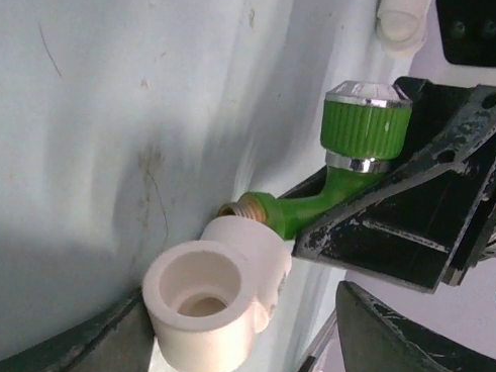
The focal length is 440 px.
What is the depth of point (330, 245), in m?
0.191
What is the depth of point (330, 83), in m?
0.281
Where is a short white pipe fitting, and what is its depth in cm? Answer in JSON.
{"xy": [215, 278], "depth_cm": 14.5}
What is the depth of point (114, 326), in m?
0.115
